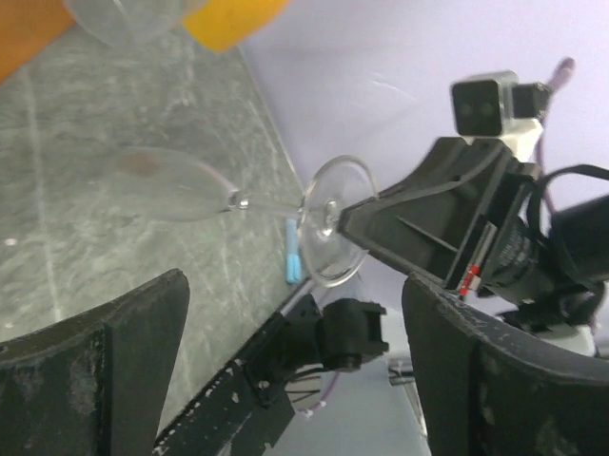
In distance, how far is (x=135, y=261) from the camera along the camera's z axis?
1.407 feet

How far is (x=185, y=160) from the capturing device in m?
0.527

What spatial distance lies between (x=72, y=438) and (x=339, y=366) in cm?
44.9

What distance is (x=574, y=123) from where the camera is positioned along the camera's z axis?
1.924 feet

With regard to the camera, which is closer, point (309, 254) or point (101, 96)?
point (309, 254)

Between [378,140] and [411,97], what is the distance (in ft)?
0.296

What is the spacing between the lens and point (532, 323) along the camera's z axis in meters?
0.338

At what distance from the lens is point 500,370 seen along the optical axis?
72mm

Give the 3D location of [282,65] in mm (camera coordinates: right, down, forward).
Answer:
(-40, -296, 747)

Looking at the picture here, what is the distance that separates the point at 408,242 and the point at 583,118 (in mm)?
511

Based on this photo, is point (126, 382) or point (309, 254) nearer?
point (126, 382)

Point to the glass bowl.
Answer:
(170,180)

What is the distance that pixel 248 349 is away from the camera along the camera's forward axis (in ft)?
1.730

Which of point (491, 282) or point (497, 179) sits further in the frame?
point (491, 282)

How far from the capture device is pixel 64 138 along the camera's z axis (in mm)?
400

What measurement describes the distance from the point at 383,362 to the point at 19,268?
68.9cm

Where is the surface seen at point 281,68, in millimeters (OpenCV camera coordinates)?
(-42, -291, 750)

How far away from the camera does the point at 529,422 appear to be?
0.062 m
